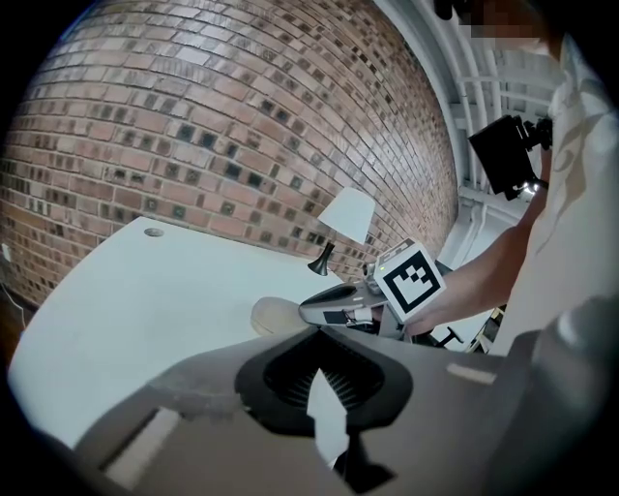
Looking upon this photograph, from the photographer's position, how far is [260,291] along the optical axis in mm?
335

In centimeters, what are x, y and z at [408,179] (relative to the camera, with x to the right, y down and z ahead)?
(66.3, -48.0, 84.0)

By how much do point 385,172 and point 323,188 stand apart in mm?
421

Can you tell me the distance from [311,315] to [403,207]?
1080mm

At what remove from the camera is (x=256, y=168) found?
436 mm

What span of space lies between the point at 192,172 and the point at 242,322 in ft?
1.484

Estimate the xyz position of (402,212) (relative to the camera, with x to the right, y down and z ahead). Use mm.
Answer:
(671, -274, 963)

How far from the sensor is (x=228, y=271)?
1.103 feet

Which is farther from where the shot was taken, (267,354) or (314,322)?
(314,322)

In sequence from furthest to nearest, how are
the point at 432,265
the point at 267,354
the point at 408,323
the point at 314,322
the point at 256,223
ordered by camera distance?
the point at 256,223
the point at 314,322
the point at 408,323
the point at 432,265
the point at 267,354

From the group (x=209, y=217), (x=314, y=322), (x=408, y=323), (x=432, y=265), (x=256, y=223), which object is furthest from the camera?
(x=256, y=223)

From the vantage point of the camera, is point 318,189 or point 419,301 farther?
point 318,189

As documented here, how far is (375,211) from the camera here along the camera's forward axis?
81.0 cm

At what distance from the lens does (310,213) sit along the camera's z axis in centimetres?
61.4

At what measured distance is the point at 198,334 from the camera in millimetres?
163

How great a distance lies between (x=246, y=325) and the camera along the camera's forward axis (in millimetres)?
227

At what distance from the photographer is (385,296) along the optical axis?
0.149 metres

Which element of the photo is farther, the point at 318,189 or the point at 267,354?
the point at 318,189

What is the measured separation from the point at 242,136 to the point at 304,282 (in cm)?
52.2

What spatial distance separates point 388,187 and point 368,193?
17.3 centimetres

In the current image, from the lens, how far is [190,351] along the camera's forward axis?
5.31 inches

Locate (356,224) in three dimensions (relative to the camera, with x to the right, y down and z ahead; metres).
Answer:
(0.161, -0.092, 0.512)

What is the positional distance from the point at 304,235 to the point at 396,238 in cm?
82.4
